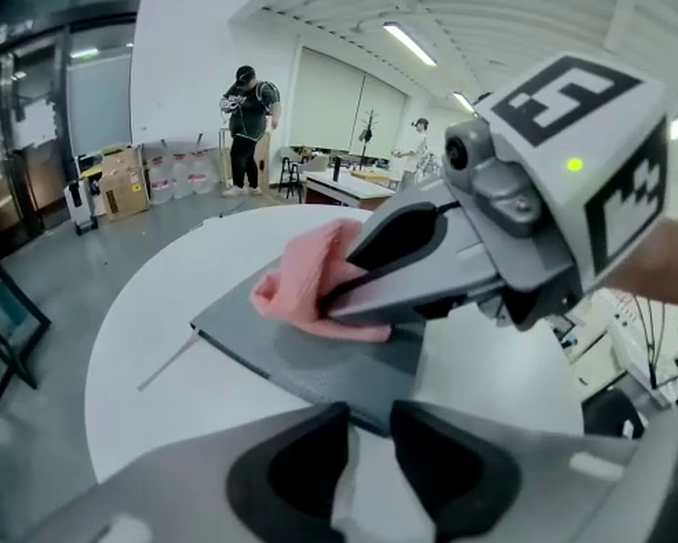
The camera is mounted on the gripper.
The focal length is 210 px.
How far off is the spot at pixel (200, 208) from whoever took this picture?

2.06 m

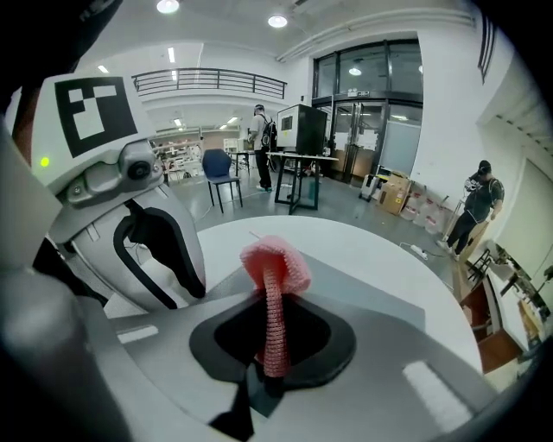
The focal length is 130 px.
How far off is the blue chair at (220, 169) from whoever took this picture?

1.80 m

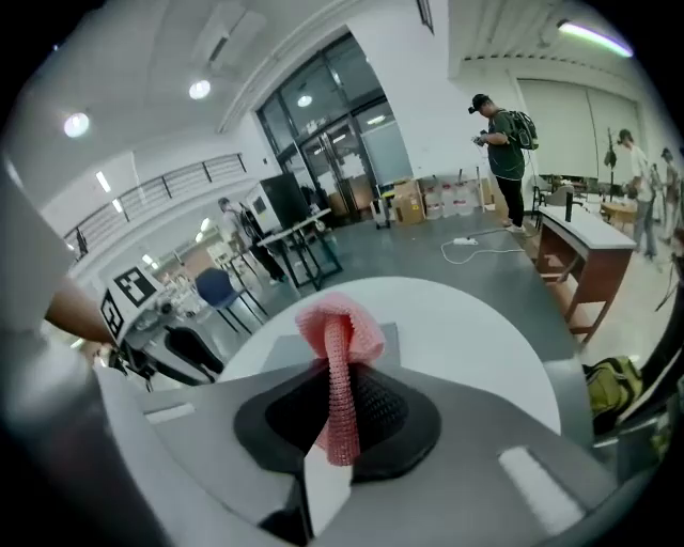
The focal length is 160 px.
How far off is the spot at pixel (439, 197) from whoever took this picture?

2.37 m

